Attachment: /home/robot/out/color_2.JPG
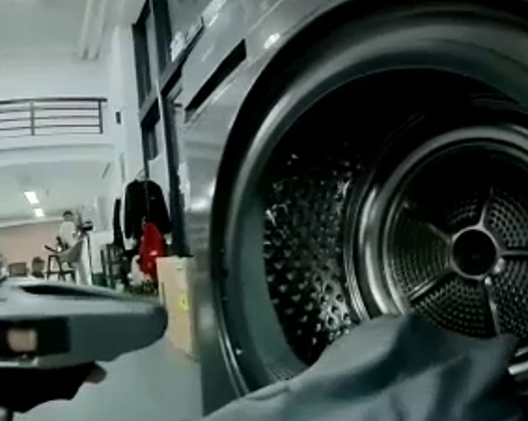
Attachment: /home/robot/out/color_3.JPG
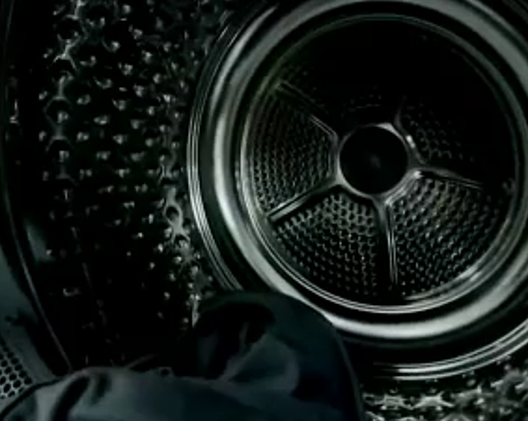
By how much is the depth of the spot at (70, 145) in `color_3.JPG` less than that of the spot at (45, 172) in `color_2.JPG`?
397 cm.
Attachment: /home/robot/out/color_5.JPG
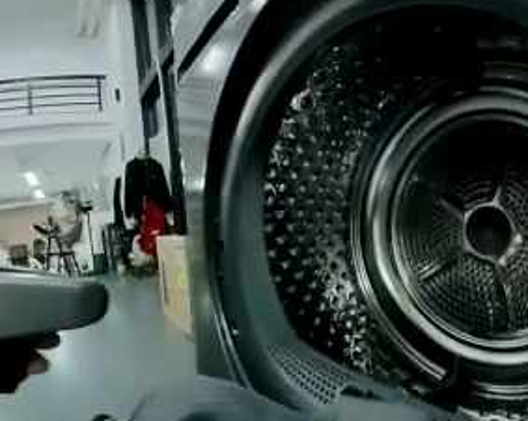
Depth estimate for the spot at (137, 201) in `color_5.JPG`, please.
310 cm.
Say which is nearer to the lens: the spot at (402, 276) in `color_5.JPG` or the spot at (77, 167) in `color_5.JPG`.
The spot at (402, 276) in `color_5.JPG`.
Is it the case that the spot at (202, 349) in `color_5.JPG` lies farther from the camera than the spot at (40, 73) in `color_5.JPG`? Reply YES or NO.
NO.
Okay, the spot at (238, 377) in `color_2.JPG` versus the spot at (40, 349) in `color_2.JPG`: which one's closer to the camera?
The spot at (40, 349) in `color_2.JPG`.
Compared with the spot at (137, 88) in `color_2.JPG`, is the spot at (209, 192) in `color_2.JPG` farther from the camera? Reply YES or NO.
NO.
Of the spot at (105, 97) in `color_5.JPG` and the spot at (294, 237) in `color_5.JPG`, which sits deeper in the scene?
The spot at (105, 97) in `color_5.JPG`.
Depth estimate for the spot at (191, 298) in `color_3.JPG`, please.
44 cm.
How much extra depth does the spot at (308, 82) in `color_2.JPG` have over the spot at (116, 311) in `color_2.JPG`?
18 cm.
